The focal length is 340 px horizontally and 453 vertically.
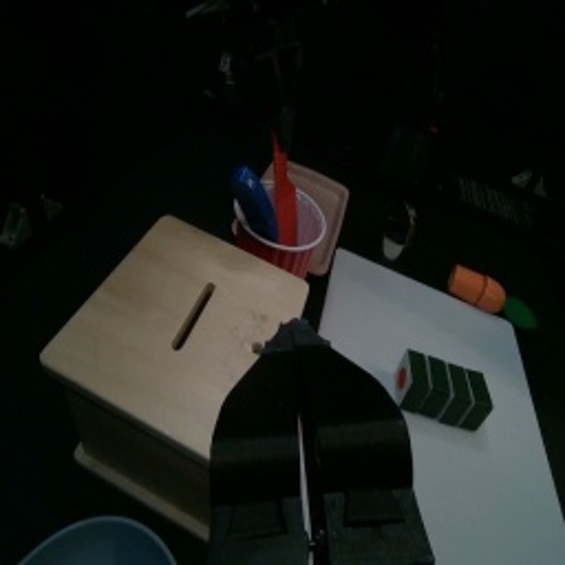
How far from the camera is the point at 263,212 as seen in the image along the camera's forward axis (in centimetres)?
28.8

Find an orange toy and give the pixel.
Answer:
(480, 283)

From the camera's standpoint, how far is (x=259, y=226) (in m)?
0.299

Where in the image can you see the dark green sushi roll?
[449, 391]

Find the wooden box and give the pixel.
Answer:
[164, 354]

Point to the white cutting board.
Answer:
[475,475]

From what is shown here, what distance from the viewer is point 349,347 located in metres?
0.393
